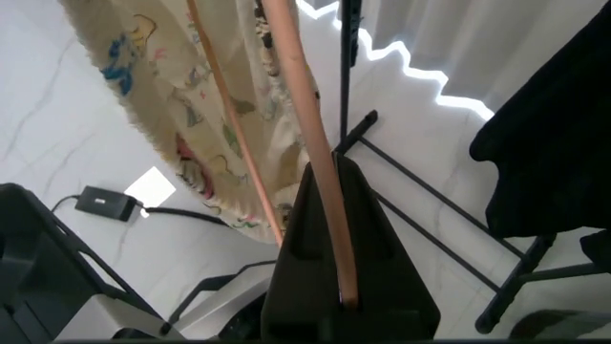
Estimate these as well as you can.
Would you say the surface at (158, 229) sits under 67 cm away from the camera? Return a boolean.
False
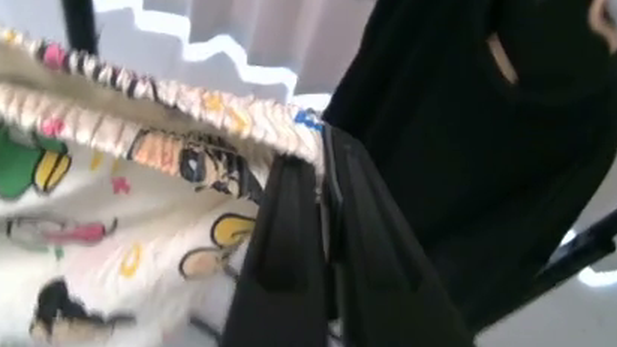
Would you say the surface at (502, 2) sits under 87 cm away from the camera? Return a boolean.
True
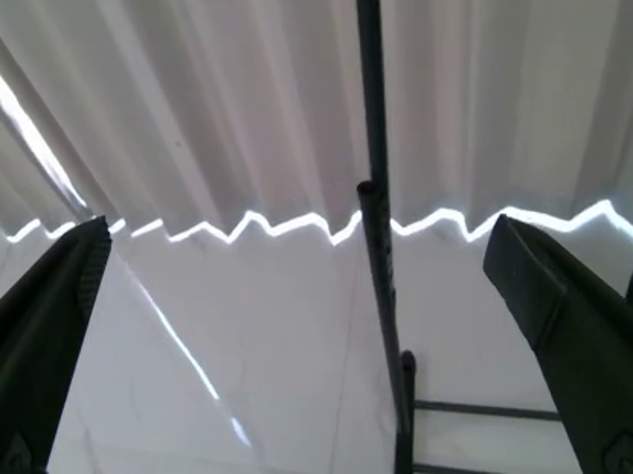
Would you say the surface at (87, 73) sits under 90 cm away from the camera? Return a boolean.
False
